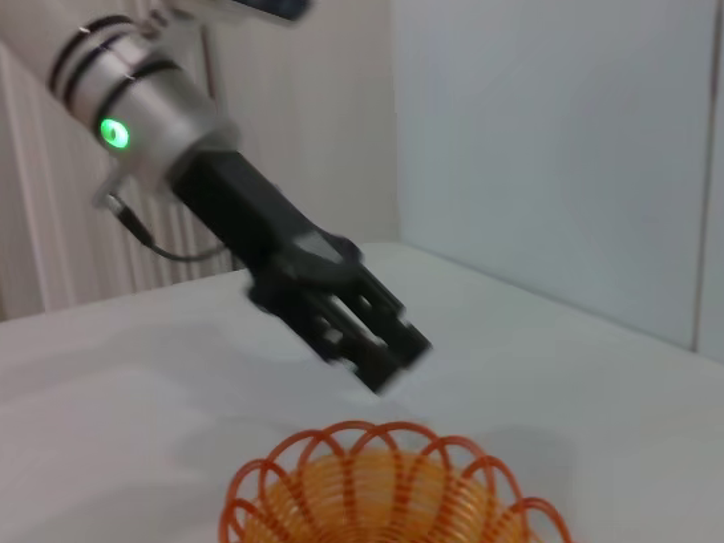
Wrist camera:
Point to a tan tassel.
I don't see any tan tassel in this image.

